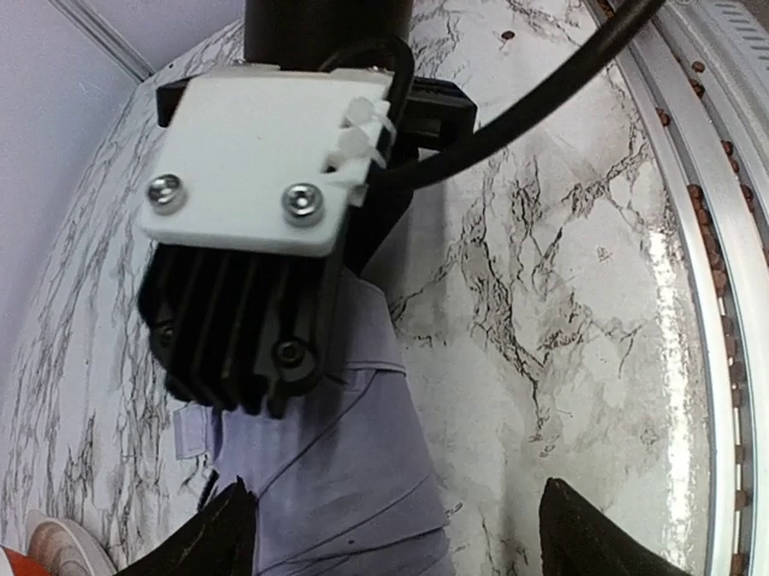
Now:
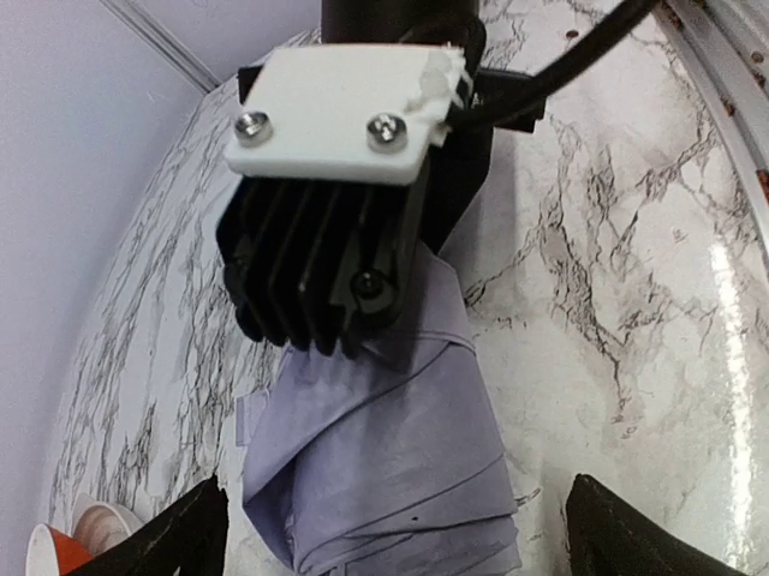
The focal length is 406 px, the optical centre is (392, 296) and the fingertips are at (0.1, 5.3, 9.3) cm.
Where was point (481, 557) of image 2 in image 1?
[416, 571]
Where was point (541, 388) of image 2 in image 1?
[461, 407]
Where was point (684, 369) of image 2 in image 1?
[602, 389]
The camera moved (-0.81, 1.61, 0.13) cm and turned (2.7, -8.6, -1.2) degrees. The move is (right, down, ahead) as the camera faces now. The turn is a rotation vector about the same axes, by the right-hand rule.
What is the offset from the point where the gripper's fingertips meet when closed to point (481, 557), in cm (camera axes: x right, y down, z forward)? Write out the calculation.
Same point in image 1: (416, 571)
Lens distortion: too large to triangulate
Depth by eye ≈ 9.4 cm
Right of the camera ≈ 2.4 cm
Down from the camera ≈ 7.1 cm
Offset = (right, down, depth) - fingertips = (2.4, 7.1, 9.4) - (0.1, 5.3, 9.3) = (2.3, 1.8, 0.1) cm
Would the fingertips close on that exact spot? maybe
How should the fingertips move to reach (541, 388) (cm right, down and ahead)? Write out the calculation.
Same point in image 1: (461, 407)
Lens distortion: small
Without the rotation = (461, 407) rotated by (-2.7, 8.6, 1.2) degrees = (525, 435)
Parallax in y = 435 - 388 = 47 px
Pixels from centre = 435 - 296 = 139 px
Depth = (focal length * move down - pixels from centre * move ahead) / parallax = (406 * 1.61 - 139 * 0.13) / 47 = (653.66 - 18.07) / 47 = 635.59 / 47 = 13.5 cm
Right of the camera ≈ 5.3 cm
Down from the camera ≈ 3.3 cm
Offset = (right, down, depth) - fingertips = (5.3, 3.3, 13.5) - (0.1, 5.3, 9.3) = (5.2, -2.0, 4.2) cm
Would the fingertips close on that exact spot? no
